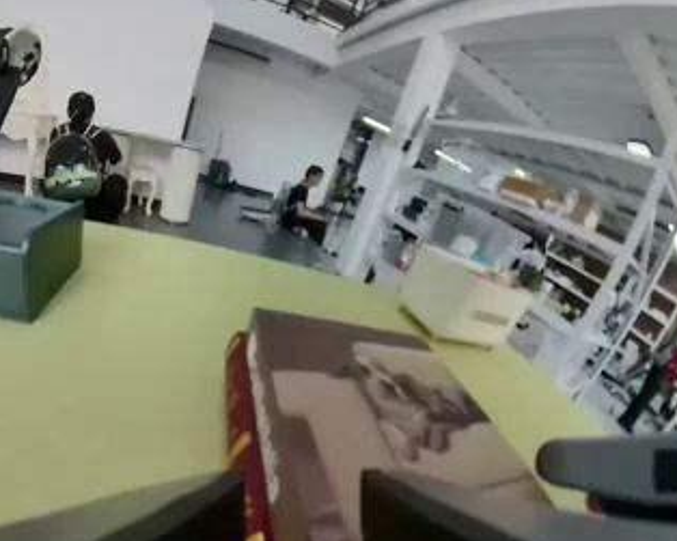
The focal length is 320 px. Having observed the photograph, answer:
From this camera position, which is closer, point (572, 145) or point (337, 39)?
point (572, 145)

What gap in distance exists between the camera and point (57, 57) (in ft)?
6.725

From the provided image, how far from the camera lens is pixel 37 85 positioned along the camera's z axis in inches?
81.26

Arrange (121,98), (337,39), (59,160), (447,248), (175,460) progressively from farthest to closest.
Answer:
1. (337,39)
2. (121,98)
3. (447,248)
4. (59,160)
5. (175,460)

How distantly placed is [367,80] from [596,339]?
4.795 meters

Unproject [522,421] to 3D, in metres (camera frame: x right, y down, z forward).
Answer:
(0.258, 0.198, 0.392)

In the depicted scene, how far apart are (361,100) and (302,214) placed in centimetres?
330.5

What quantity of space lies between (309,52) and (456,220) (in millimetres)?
3712

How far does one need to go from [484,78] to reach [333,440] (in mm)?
4154

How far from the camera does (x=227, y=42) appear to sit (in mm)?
4402

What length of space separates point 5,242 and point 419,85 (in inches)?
121.32

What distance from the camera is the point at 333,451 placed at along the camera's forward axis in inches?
5.81

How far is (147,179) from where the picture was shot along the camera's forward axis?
2668 millimetres

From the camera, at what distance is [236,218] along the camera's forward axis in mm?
3823

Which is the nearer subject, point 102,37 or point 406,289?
point 406,289

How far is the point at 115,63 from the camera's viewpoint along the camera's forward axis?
91.35 inches

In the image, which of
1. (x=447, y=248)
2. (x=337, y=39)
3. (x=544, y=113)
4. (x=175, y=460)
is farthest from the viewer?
(x=337, y=39)

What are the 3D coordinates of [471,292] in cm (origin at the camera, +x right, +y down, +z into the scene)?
(20.5, 3.0, 49.2)

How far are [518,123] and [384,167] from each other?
8.340ft

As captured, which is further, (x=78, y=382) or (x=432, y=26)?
(x=432, y=26)

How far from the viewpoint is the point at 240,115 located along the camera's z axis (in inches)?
205.85

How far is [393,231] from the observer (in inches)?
120.82

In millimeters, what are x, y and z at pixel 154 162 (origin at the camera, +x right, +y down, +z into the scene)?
(-1673, -1047, 2698)
